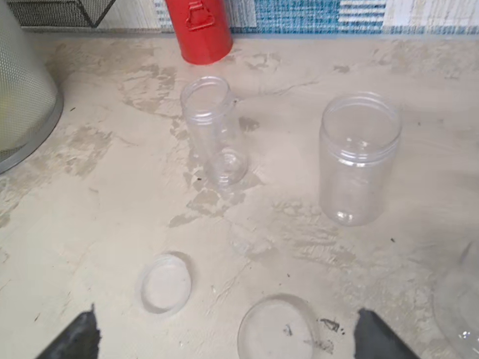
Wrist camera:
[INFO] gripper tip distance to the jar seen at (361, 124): 8.7 in
